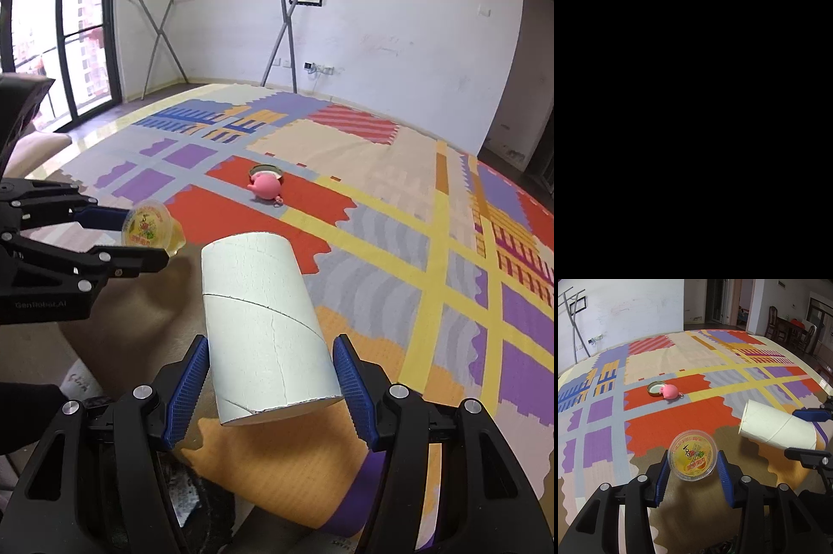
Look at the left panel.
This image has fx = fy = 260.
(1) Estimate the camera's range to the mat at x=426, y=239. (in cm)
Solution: 26.6 cm
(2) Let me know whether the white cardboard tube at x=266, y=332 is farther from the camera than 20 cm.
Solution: no
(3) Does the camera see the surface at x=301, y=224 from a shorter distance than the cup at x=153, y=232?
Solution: no
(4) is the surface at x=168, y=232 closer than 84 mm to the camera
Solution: no
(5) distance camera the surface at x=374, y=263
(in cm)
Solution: 23.6 cm
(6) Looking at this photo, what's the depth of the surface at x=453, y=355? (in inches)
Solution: 7.1 in
